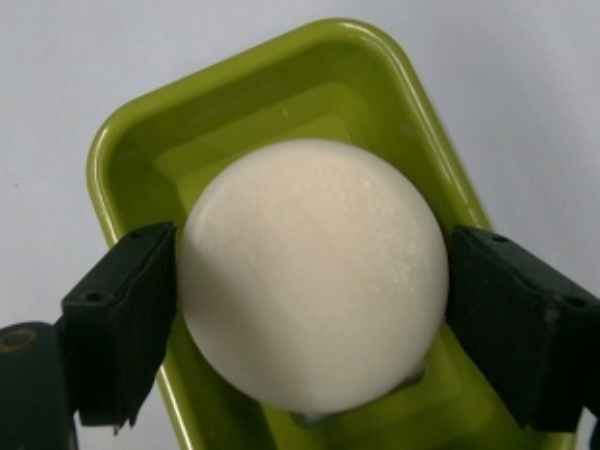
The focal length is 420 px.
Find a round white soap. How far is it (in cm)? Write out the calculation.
Location: (313, 275)
Opposite edges: (312, 140), (312, 412)
Span in the image = 412 - 140 = 272 px
Real span: about 5.1 cm
Distance = focal length * real span / span in the image = 420 * 5.1 / 272 = 7.9 cm
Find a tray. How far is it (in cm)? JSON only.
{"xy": [323, 84], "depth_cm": 12.5}
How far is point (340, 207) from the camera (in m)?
0.077
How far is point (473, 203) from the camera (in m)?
0.102
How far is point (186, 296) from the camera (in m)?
0.085
